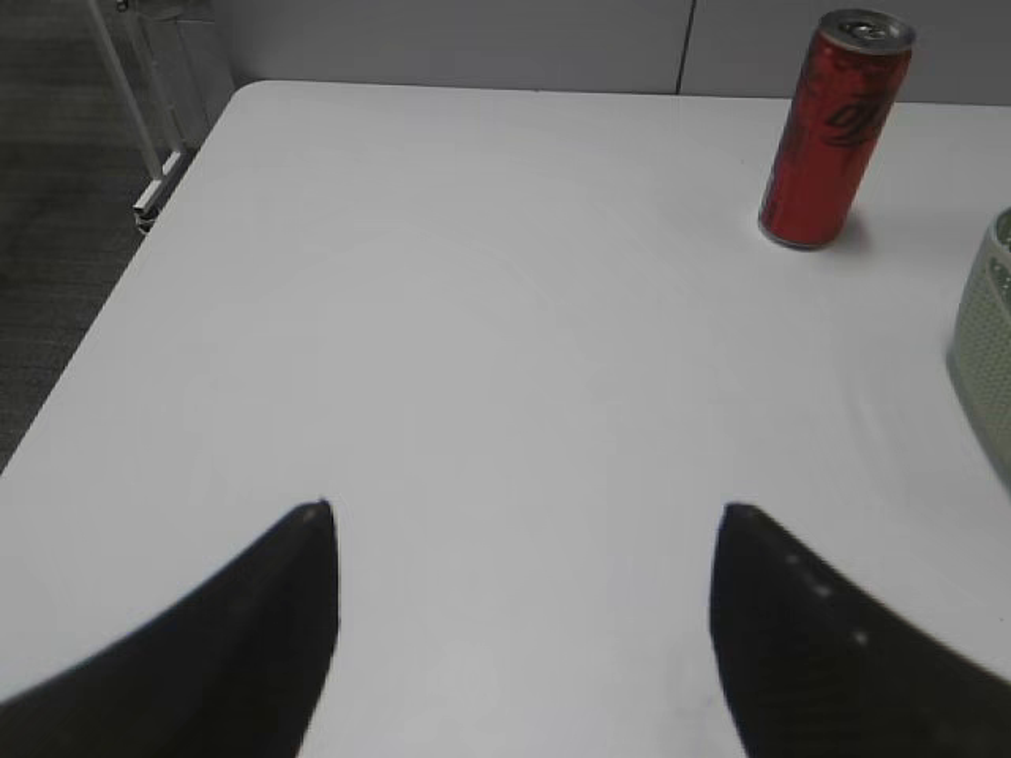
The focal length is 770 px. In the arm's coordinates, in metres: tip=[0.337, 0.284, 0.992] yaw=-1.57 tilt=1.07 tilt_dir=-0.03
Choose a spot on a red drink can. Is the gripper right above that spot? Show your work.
Red drink can: pixel (861, 48)
Spot straight below the gripper: below the image
Gap right in the image ~ 0.195 m
Gap up in the image ~ 0.359 m
Image right, in the arm's axes = (cos(yaw), sin(yaw)) = (cos(-1.57), sin(-1.57)) = (0.001, -1.000)
Image up, in the arm's axes = (-sin(yaw), cos(yaw)) = (1.000, 0.001)
Move = gap right * image right + gap up * image up = 0.195 * (0.001, -1.000) + 0.359 * (1.000, 0.001) = (0.359, -0.195) m
Goal = tip + move = (0.337, 0.284) + (0.359, -0.195) = (0.696, 0.089) m
Distance to move = sqrt(0.359**2 + (-0.195)**2) = 0.409 m
Lined up (within 0.02 m)? 0.409 >= 0.02, so no
